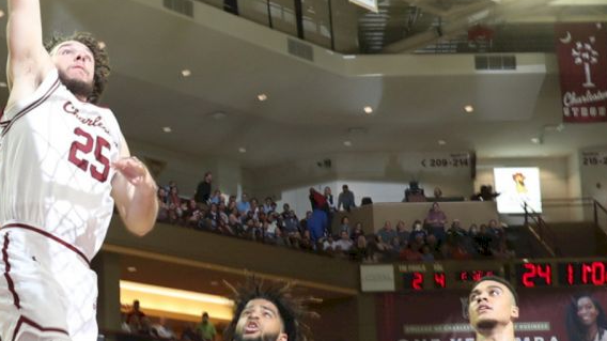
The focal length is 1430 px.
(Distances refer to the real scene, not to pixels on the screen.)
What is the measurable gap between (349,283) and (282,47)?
640 centimetres

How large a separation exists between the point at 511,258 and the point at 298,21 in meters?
7.39

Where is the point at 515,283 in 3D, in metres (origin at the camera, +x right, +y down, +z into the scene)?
(4.68, 2.50, 31.81)

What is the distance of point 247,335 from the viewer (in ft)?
22.6

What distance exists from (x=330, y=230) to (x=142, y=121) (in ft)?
18.3

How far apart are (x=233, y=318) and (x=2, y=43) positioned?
21.6 meters

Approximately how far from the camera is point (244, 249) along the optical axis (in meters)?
31.1

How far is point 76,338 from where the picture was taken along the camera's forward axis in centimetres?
554

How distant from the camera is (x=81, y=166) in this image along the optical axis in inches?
222

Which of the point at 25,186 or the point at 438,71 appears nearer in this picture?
the point at 25,186

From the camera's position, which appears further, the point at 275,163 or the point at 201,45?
the point at 275,163

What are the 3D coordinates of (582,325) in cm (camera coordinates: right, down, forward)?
(612, 340, 3169)

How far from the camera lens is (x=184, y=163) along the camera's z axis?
36.9m

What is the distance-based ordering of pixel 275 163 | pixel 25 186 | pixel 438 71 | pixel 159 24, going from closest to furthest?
1. pixel 25 186
2. pixel 159 24
3. pixel 438 71
4. pixel 275 163

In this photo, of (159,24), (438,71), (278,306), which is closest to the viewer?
(278,306)

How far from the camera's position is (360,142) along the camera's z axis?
3776 cm

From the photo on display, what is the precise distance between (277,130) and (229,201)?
11.0 ft

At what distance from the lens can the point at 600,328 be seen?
31665 millimetres

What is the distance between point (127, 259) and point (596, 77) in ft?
36.6

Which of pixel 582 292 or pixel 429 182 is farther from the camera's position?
pixel 429 182

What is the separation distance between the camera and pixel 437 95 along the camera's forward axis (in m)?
33.7

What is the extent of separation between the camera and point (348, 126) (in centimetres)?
3589

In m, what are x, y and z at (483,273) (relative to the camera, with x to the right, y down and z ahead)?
(4.03, 2.30, 32.24)
